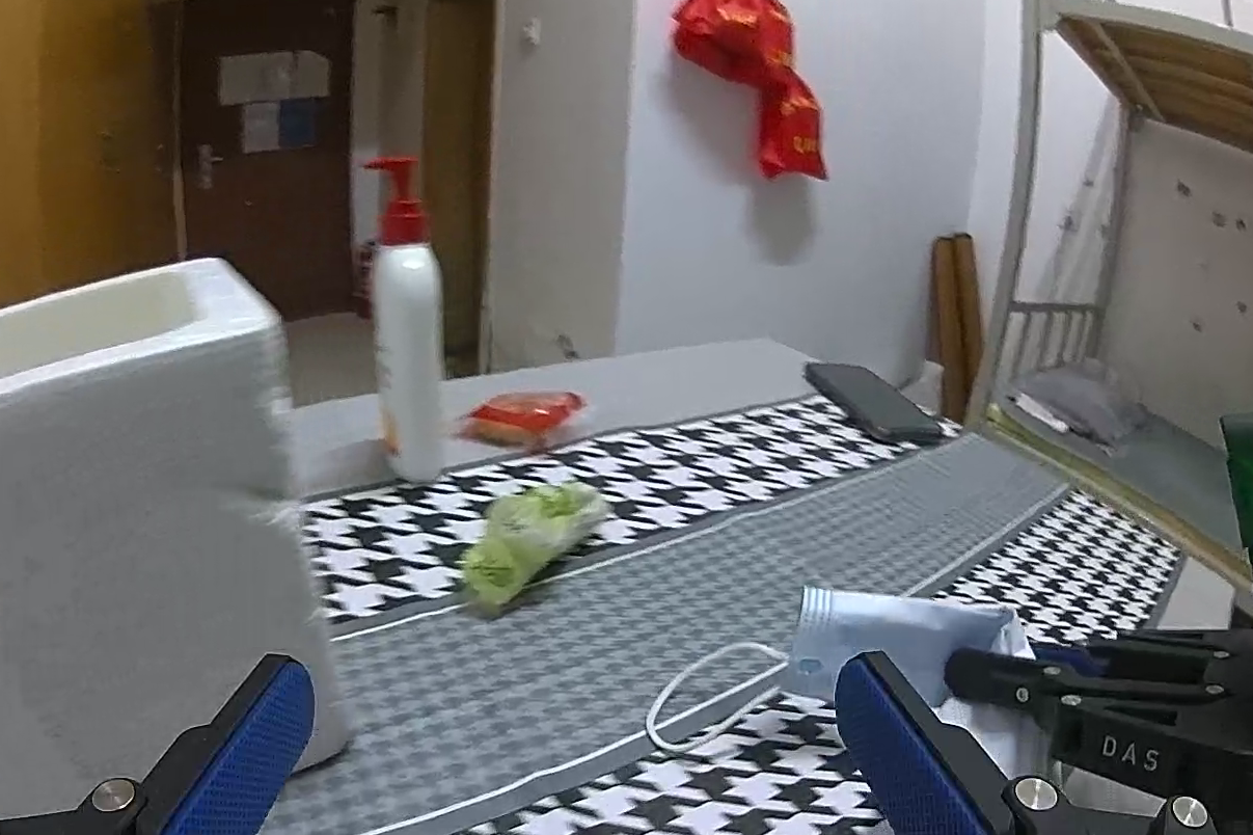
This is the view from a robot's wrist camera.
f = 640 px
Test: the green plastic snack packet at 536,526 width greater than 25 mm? Yes
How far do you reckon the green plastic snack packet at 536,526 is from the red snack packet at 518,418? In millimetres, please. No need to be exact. 164 mm
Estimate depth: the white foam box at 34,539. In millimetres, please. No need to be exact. 118 mm
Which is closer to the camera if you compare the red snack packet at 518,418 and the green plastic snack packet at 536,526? The green plastic snack packet
